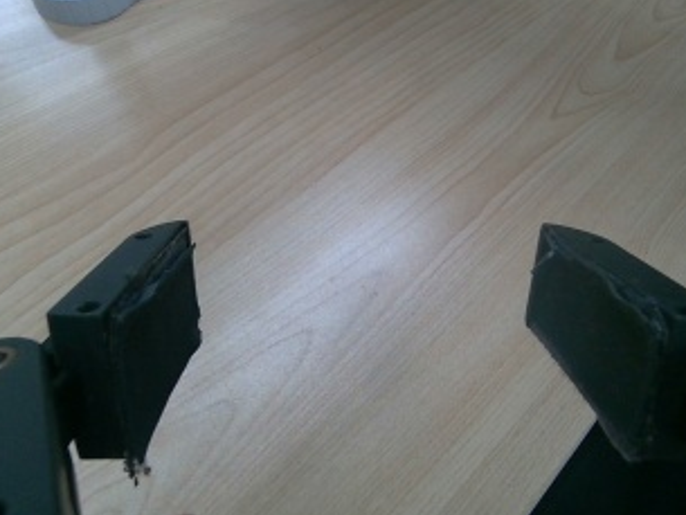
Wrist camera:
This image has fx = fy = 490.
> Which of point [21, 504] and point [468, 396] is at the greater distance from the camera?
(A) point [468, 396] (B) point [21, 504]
(A)
